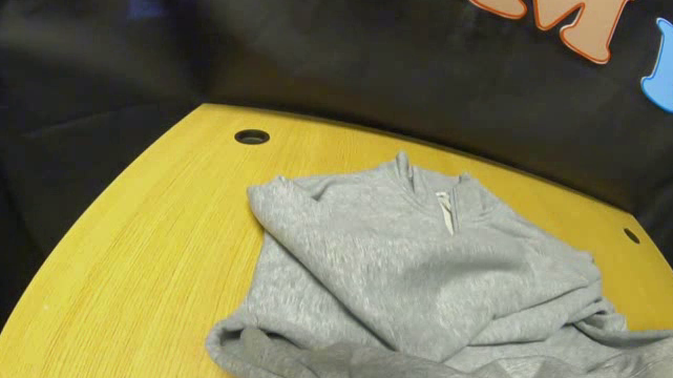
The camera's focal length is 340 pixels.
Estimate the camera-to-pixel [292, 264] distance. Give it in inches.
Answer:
10.4 inches, roughly.
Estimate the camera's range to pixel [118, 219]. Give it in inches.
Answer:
11.9 inches or so.
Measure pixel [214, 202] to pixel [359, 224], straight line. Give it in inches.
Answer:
Roughly 6.3 inches in a straight line.
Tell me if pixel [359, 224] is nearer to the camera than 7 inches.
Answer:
Nope.
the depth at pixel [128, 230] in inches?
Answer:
Pixel [128, 230] sits about 11.5 inches away.
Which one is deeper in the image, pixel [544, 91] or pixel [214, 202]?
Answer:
I'd go with pixel [544, 91].
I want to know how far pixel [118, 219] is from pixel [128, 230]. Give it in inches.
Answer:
1.0 inches or so.
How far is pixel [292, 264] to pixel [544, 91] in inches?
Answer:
It's about 19.8 inches.
